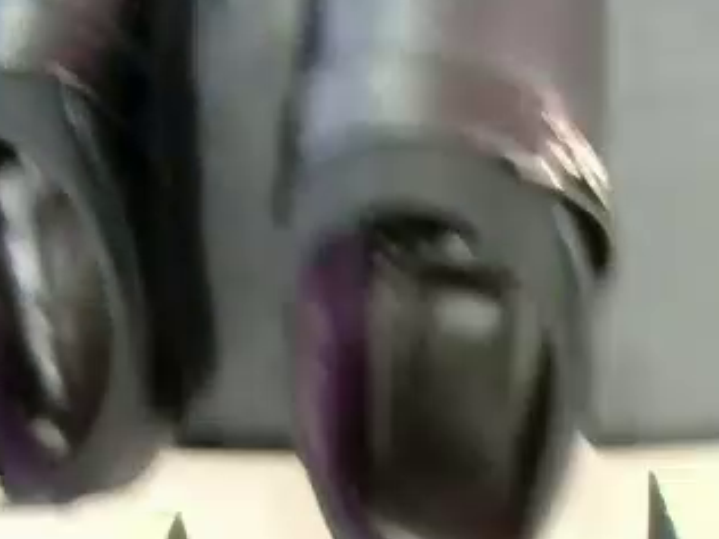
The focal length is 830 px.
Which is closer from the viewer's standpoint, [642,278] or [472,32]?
[472,32]

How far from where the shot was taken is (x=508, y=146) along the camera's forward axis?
0.175 meters

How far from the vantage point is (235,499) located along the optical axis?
0.355 meters

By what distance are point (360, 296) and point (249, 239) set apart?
96mm

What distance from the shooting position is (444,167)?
0.172 meters

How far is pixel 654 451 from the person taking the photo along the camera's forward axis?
33.6 cm

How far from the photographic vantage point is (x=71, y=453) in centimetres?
21.6

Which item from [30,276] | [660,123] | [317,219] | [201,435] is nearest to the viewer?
[317,219]

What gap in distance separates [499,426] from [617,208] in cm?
10.2

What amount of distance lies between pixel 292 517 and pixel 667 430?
0.546ft

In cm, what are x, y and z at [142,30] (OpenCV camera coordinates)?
(-6.2, -6.8, 22.4)

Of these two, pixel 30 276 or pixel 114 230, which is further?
pixel 30 276

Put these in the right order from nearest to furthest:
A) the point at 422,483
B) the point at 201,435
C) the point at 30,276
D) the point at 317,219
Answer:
the point at 317,219
the point at 422,483
the point at 30,276
the point at 201,435

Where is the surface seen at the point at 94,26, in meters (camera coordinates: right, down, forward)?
(-0.069, -0.063, 0.200)

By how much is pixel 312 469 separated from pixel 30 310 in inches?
3.64

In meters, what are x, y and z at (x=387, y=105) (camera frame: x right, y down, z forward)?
(0.006, -0.035, 0.176)

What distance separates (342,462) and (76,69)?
0.115 m

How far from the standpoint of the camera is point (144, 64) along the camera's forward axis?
8.83 inches

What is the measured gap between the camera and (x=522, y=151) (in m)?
0.176

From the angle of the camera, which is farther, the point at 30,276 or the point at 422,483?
the point at 30,276

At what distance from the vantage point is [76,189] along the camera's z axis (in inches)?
7.32

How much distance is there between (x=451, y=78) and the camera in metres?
0.178
